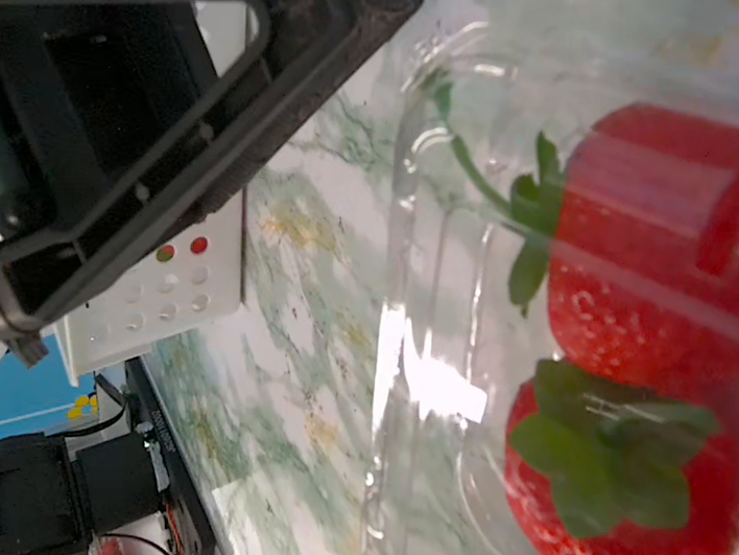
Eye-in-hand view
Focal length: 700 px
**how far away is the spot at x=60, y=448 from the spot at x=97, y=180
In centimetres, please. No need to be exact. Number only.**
47

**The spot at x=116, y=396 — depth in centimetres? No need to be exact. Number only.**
61

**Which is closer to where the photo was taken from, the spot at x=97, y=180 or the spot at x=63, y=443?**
spot at x=97, y=180

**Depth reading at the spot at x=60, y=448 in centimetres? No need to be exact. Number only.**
54

